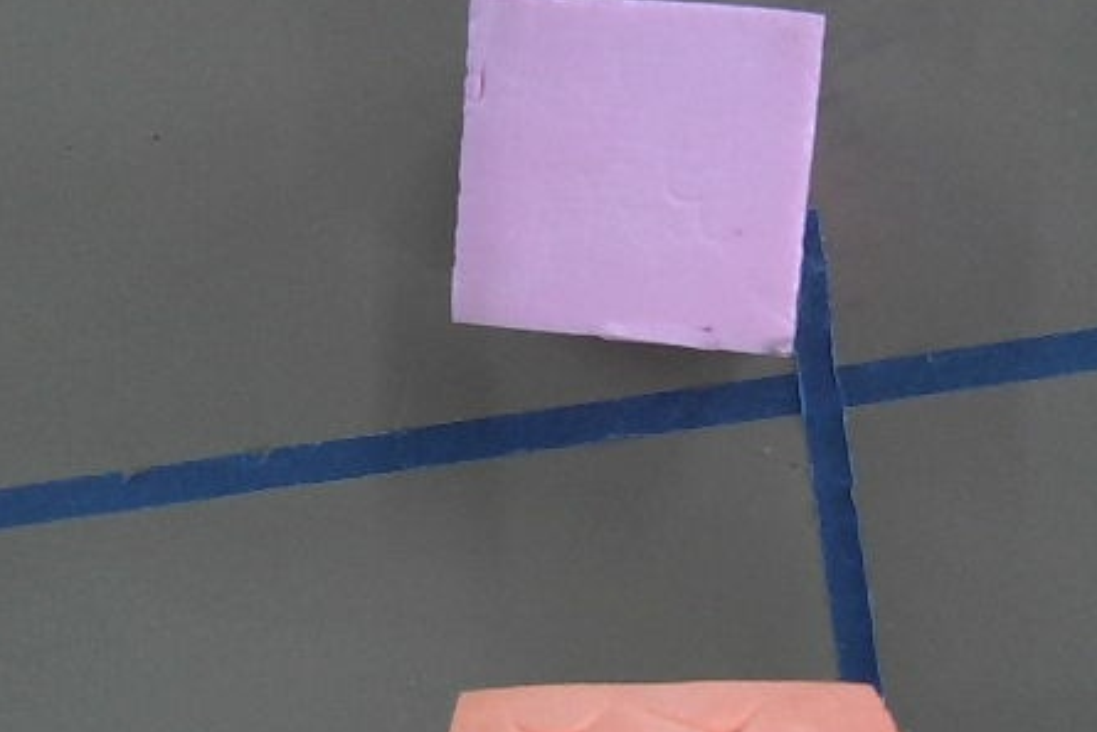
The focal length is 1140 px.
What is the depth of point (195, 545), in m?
0.27
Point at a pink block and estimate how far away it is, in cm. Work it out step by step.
Location: (639, 129)
Edges: (462, 155), (806, 184)
Size in pixels = sqrt((806 - 462)**2 + (184 - 155)**2) = 345 px
Physical size ~ 6.0 cm
Distance = focal length * physical size / size in pixels = 1140 * 6.0 / 345 = 19.8 cm
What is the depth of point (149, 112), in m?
0.26
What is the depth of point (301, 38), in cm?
25.8
